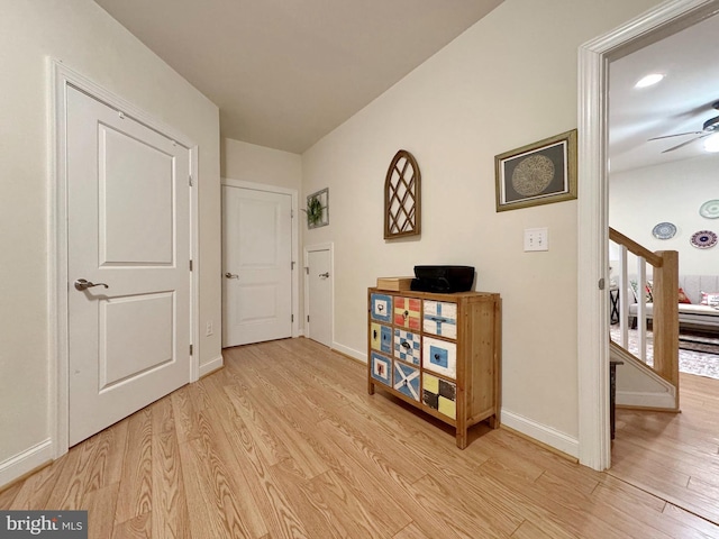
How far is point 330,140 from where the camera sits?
120 inches

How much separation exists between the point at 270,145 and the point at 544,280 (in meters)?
3.20

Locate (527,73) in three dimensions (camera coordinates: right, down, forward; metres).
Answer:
(0.89, -1.03, 1.44)

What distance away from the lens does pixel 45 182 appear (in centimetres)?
131

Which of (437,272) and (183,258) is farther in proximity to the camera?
(183,258)

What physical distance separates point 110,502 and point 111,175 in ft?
5.36

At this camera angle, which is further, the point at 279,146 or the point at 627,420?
the point at 279,146

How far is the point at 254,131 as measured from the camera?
298cm

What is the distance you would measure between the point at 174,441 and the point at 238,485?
1.81ft

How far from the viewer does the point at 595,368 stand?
4.01 ft

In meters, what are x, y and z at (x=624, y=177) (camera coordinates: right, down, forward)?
(4.57, -1.58, 4.73)

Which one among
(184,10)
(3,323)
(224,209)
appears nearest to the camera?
(3,323)

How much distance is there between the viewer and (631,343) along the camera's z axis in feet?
10.8

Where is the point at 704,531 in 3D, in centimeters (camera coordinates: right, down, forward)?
(116, 88, 92)

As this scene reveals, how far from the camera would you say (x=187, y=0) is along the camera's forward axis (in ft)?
4.97

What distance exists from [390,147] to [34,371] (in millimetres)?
2518

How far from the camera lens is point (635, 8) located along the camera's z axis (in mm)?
1111

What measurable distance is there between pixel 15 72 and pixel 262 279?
2325 millimetres

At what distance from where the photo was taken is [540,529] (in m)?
0.94

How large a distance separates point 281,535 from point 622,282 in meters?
2.65

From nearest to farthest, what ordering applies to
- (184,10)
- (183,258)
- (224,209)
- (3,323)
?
(3,323)
(184,10)
(183,258)
(224,209)

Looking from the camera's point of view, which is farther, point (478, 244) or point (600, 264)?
point (478, 244)

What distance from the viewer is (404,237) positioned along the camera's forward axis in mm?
2178
